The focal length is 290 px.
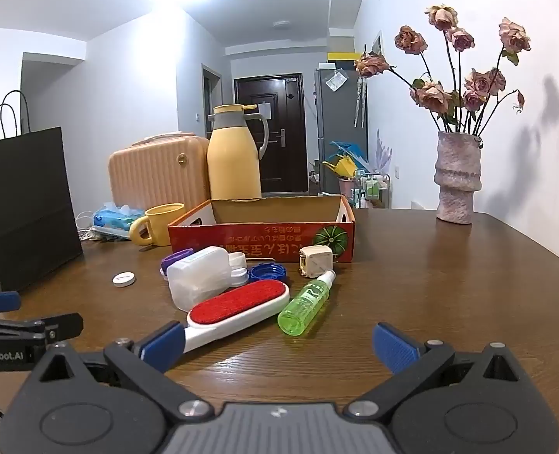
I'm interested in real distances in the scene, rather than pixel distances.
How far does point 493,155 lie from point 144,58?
130.20 inches

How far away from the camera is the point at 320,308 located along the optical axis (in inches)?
13.13

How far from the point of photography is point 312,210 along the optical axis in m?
0.683

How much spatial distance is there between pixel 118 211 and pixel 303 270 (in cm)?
53.0

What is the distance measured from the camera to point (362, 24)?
2.547 m

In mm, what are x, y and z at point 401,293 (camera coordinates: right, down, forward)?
(170, 89, 367)

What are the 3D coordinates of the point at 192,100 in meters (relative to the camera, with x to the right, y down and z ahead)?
(-1.033, -1.537, 3.123)

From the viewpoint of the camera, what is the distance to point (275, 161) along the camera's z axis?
16.152ft

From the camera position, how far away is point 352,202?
2617 millimetres

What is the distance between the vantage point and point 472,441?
0.114 feet

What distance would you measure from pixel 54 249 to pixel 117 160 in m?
0.322

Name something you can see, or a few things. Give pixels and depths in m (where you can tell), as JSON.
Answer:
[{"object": "clear plastic container", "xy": [200, 277]}, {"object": "green spray bottle", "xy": [308, 304], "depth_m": 0.312}, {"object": "small white round tin", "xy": [123, 279], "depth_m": 0.436}, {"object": "beige cube charger", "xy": [315, 261], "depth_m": 0.422}, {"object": "blue cap", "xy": [268, 273]}, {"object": "red cardboard box", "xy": [260, 240], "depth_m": 0.479}]

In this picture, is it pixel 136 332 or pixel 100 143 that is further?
pixel 100 143

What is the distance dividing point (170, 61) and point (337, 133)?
2.009 m

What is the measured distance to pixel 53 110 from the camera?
281.4cm

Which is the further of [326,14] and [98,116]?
[326,14]

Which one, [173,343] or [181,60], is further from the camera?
[181,60]

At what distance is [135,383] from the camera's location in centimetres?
5.9
